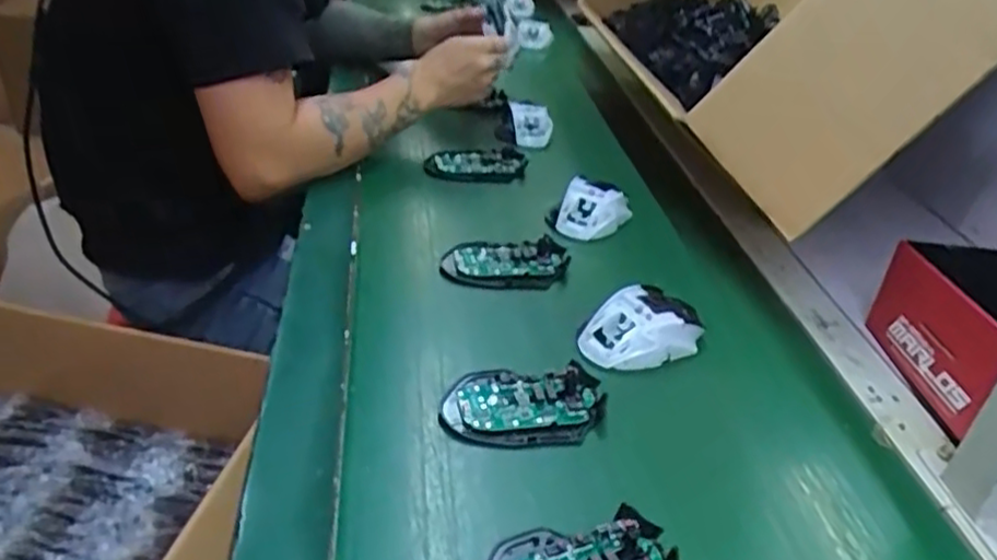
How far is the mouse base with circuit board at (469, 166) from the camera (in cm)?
79.7
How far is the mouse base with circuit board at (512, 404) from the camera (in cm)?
51.9
